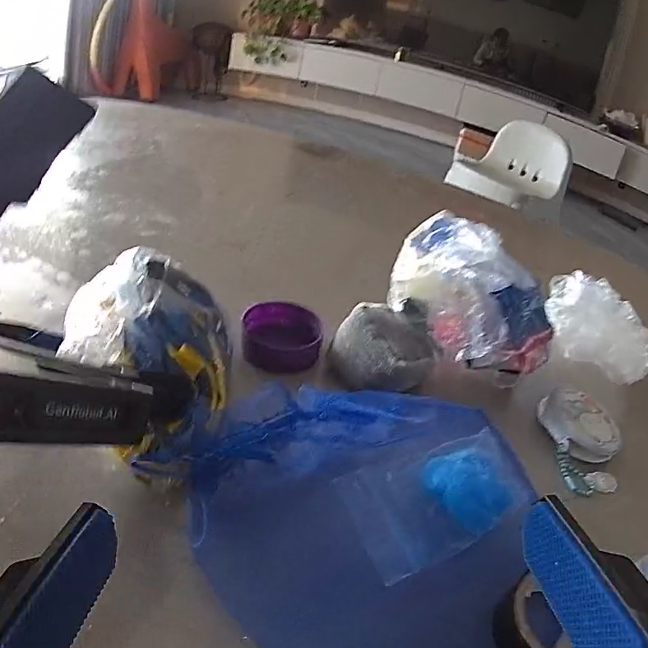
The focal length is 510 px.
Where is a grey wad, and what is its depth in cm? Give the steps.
Position in the image: (381, 347)
Opposite edges: (335, 331), (427, 376)
Apparent size = √((427 − 335)² + (376 − 331)²) = 102 px
True size ≈ 5.3 cm
Distance = focal length × true size ÷ apparent size = 510 × 5.3 ÷ 102 = 26.5 cm
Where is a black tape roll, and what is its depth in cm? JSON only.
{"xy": [535, 631], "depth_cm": 16.4}
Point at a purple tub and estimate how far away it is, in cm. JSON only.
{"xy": [282, 336], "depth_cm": 28.4}
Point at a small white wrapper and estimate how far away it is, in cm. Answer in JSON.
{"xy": [580, 425], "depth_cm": 25.2}
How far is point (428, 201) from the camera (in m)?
0.536
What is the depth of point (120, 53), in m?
2.288
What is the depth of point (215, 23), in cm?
244.0
